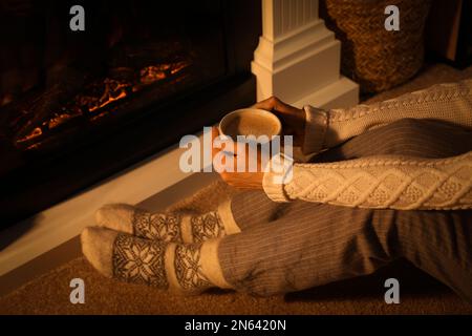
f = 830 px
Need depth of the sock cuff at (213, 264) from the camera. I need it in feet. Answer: 4.3 ft
